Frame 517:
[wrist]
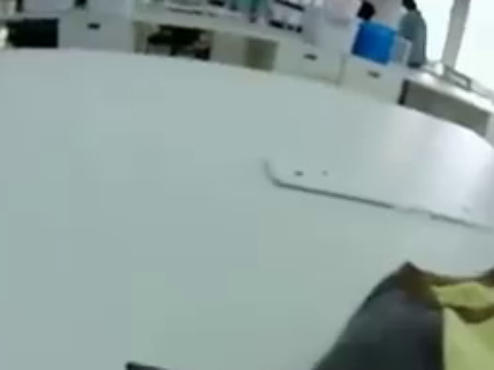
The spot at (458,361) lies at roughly 0.176 meters from the camera.
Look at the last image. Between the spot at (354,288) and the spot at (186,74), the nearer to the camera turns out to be the spot at (354,288).
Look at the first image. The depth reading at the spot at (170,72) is 0.757 meters.
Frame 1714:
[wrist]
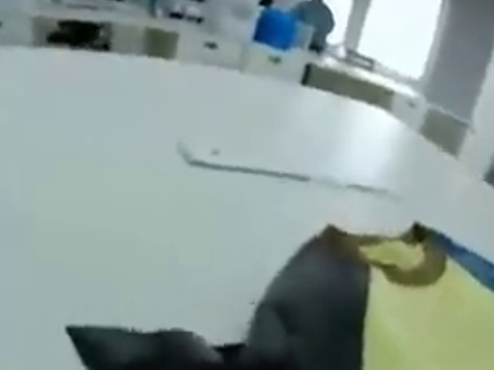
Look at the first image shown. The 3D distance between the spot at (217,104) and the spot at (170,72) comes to 0.213 meters.
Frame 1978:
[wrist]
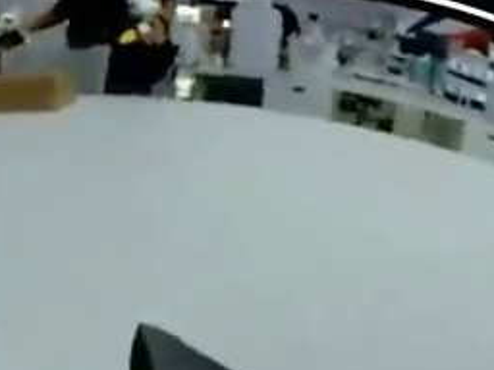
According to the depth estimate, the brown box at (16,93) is 0.904 meters from the camera.
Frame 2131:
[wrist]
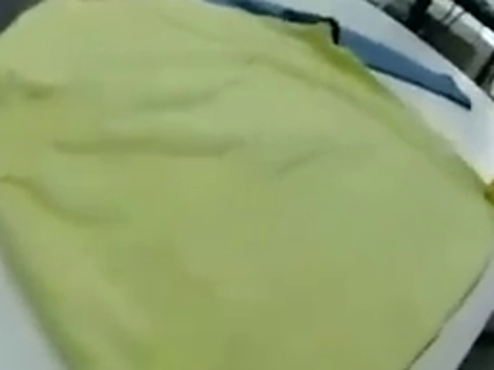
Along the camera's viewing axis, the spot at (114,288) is 0.140 meters out.
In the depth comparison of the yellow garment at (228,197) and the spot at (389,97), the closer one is the yellow garment at (228,197).
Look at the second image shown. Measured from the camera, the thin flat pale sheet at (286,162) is 0.444 meters away.
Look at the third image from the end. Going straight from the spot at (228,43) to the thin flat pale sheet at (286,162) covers 1.975 meters.
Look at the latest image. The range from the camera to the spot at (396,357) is 0.167 meters.
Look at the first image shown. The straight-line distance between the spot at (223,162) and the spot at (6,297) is 0.256 meters.
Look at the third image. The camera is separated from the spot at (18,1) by 2.378 meters.
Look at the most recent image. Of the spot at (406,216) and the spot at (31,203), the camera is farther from the spot at (406,216).
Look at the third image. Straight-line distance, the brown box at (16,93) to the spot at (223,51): 1.655 meters.
